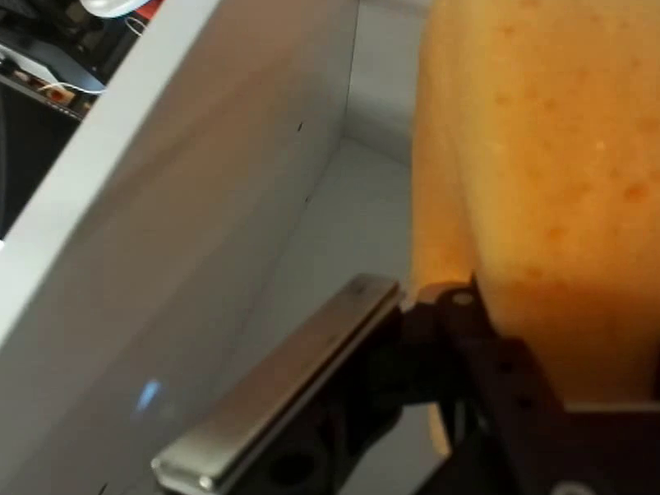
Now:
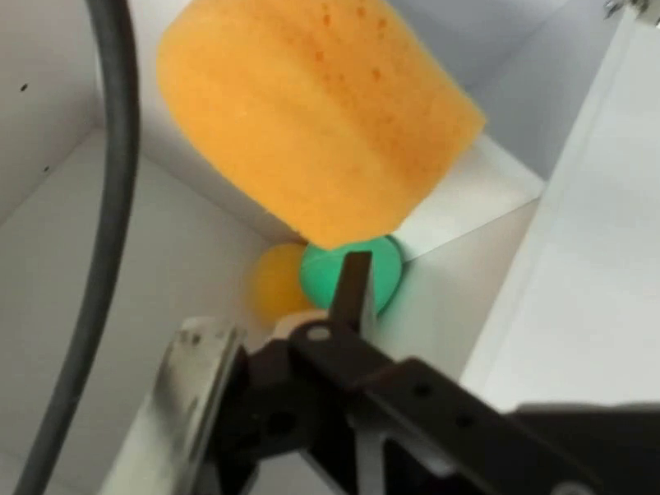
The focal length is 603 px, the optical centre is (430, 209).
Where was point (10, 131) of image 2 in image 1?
[285, 180]
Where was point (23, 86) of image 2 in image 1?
[299, 126]
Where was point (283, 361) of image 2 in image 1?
on the gripper
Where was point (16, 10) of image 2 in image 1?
[302, 35]
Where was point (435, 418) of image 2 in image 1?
on the gripper
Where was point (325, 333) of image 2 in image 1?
on the gripper
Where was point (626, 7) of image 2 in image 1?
out of view
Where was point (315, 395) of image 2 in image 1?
on the gripper
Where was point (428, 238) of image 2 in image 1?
out of view
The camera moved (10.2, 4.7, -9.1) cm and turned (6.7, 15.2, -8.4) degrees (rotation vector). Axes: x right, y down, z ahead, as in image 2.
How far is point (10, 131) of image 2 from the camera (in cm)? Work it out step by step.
Match in image 1: (285, 180)
Lens distortion: small
Without the rotation = (285, 180) rotated by (-6.7, -15.2, 8.4) degrees = (102, 216)
Parallax in x = 102 - 10 = 92 px
Pixels from centre = 102 - 430 = -328 px
Depth = (focal length · move right - pixels from centre · move ahead) / parallax = (603 · 10.2 - (-328) · (-9.1)) / 92 = (6150.6 - 2984.8) / 92 = 3165.8 / 92 = 34.4 cm
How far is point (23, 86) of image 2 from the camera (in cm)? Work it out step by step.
Match in image 1: (299, 126)
Lens distortion: small
Without the rotation = (299, 126) rotated by (-6.7, -15.2, 8.4) degrees = (130, 160)
Parallax in x = 130 - 23 = 107 px
Pixels from centre = 130 - 430 = -300 px
Depth = (focal length · move right - pixels from centre · move ahead) / parallax = (603 · 10.2 - (-300) · (-9.1)) / 107 = (6150.6 - 2730) / 107 = 3420.6 / 107 = 32.0 cm
